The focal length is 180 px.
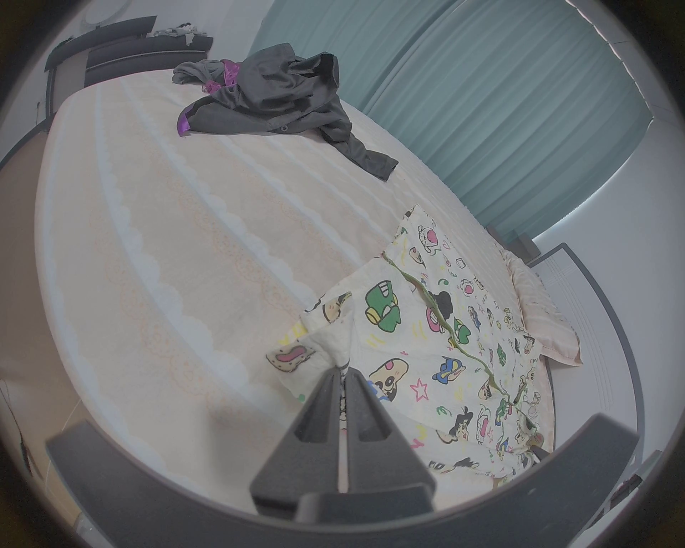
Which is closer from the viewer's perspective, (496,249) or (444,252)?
(444,252)

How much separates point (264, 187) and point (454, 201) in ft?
3.244

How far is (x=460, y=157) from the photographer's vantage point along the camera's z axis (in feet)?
3.590

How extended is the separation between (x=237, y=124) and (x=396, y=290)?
1.034 feet

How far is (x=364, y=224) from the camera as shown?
23.8 cm

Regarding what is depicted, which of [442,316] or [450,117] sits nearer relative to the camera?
[442,316]

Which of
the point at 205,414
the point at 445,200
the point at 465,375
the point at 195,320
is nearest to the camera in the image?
the point at 205,414

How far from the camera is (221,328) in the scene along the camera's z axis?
0.100 m

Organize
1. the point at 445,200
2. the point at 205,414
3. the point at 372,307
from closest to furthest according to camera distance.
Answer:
1. the point at 205,414
2. the point at 372,307
3. the point at 445,200

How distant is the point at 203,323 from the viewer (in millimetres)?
96

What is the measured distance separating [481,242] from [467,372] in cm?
71.3

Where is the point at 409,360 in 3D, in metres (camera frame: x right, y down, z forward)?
(0.062, 0.079, 0.155)

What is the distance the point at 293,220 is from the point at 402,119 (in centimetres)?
152.8

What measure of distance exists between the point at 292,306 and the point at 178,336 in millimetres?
79

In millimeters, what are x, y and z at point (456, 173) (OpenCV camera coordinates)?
(882, -778, 1177)

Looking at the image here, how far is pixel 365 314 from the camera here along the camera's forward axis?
0.509 feet

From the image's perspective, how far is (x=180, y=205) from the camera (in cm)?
12.0

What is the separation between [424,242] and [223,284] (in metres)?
0.289

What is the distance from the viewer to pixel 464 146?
3.377 ft

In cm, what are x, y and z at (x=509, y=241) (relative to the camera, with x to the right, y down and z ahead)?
(150.2, -29.3, 128.8)

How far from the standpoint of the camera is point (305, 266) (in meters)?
0.158

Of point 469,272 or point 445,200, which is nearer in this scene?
point 469,272

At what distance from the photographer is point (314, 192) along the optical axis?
22.0 cm
